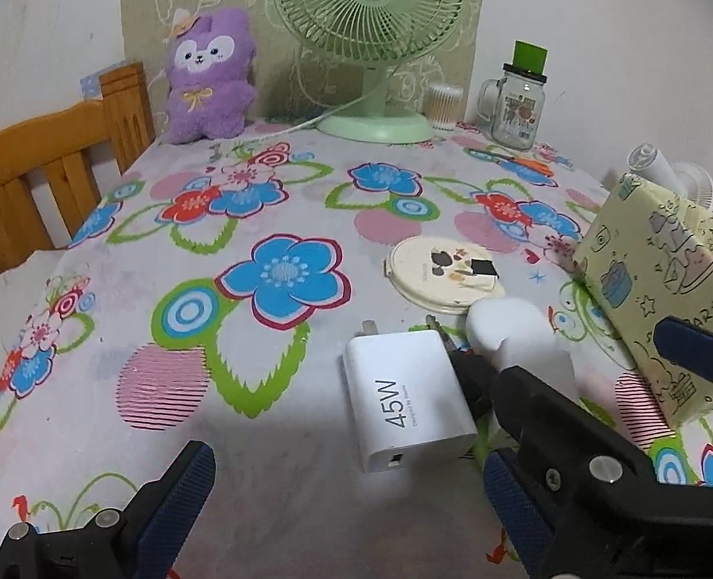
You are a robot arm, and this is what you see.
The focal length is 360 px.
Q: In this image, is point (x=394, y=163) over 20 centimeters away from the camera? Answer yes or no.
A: yes
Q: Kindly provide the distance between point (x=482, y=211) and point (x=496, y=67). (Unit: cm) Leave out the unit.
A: 45.0
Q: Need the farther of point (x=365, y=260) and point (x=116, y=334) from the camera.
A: point (x=365, y=260)
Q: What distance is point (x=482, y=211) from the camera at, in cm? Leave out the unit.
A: 31.9
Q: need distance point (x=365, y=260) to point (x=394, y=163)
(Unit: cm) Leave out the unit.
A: 19.5
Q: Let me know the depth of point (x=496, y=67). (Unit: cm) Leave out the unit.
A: 54.8
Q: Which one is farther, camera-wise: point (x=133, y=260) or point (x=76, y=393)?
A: point (x=133, y=260)
